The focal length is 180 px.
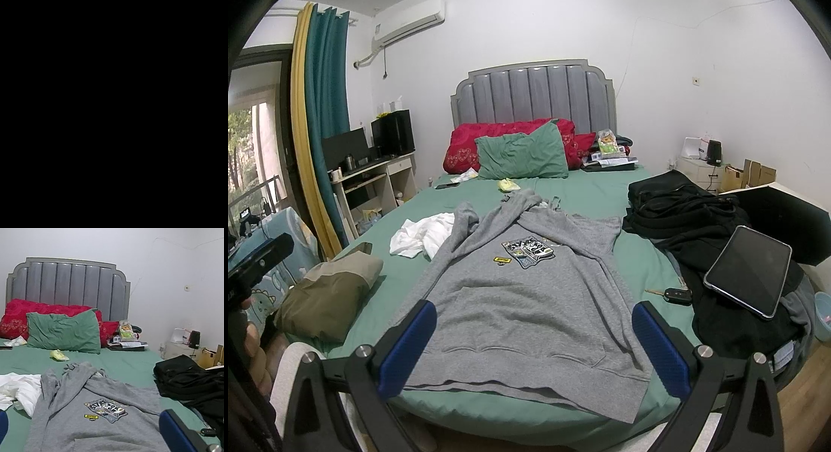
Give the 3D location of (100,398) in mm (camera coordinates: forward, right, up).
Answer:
(744, -46, -252)

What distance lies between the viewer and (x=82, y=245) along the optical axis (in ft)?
6.74

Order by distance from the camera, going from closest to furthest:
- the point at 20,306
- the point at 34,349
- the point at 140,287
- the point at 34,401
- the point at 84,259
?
the point at 34,401 < the point at 34,349 < the point at 20,306 < the point at 84,259 < the point at 140,287

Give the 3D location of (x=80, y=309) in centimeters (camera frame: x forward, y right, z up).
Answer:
(181.6, -32.0, 31.4)

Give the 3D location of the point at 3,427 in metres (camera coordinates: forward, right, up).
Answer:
(0.086, -0.066, -0.053)

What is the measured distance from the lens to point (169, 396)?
2.671ft

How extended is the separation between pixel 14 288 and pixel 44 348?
40.13 inches

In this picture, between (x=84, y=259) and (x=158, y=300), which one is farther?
(x=158, y=300)

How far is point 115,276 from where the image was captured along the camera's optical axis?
218.8 cm

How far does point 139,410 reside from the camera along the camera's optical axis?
685 millimetres

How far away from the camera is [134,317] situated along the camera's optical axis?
245.5cm

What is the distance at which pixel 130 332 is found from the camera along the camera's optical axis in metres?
1.79

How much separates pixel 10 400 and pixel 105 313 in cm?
179.2

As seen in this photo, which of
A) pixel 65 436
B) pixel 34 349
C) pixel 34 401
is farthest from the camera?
pixel 34 349

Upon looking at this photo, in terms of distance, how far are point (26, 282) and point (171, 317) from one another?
2.07 m

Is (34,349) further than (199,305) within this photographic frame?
No

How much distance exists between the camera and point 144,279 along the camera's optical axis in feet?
7.83

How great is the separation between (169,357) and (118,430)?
2248mm

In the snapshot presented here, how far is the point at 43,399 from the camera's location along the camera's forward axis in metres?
0.59

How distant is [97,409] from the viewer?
2.168ft

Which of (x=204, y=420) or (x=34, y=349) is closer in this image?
(x=204, y=420)

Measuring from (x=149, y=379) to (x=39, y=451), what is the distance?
78.1 cm

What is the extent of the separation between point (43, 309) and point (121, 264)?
3.974 feet
